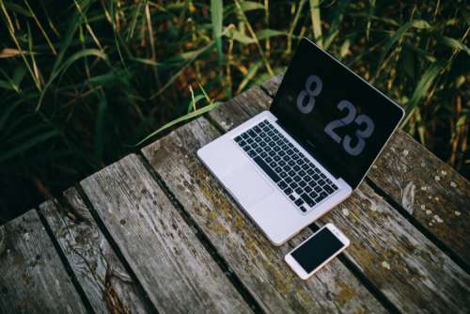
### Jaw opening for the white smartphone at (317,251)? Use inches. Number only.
2.6

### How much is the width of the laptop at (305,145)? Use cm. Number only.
27.6

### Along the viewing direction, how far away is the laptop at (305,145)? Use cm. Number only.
118.1

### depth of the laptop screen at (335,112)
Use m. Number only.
1.101

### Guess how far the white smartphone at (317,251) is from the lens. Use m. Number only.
1.060

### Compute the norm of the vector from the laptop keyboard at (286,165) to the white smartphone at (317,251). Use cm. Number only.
21.6

